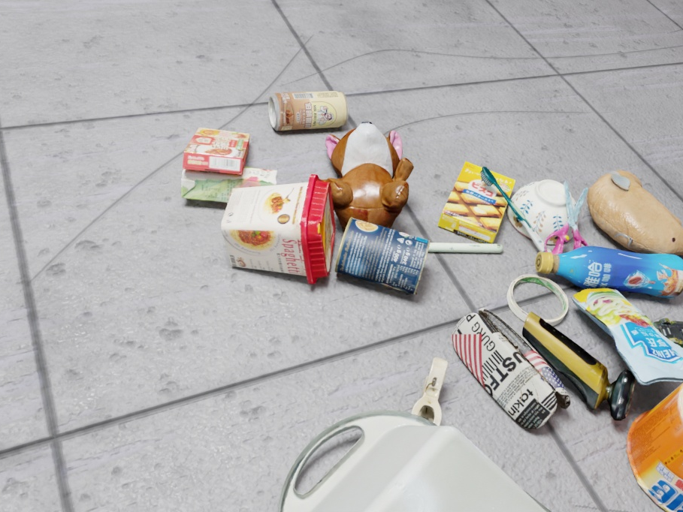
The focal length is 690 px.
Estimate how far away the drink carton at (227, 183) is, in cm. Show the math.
Edges: (181, 187), (276, 183)
Actual size ≈ 13.0 cm
Apparent size = √((276 − 181)² + (187 − 183)²) = 95 px
Distance = focal length × actual size / apparent size = 690 × 13.0 / 95 = 94.4 cm
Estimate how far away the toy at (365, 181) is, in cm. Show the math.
Edges: (369, 122), (370, 222)
Actual size ≈ 14.5 cm
Apparent size = √((370 − 369)² + (222 − 122)²) = 100 px
Distance = focal length × actual size / apparent size = 690 × 14.5 / 100 = 100.0 cm
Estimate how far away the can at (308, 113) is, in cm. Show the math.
Edges: (268, 112), (347, 110)
Actual size ≈ 12.7 cm
Apparent size = √((347 − 268)² + (112 − 110)²) = 79 px
Distance = focal length × actual size / apparent size = 690 × 12.7 / 79 = 110.9 cm
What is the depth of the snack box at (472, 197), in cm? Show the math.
Edges: (482, 166), (457, 233)
Actual size ≈ 11.0 cm
Apparent size = √((482 − 457)² + (233 − 166)²) = 72 px
Distance = focal length × actual size / apparent size = 690 × 11.0 / 72 = 105.4 cm
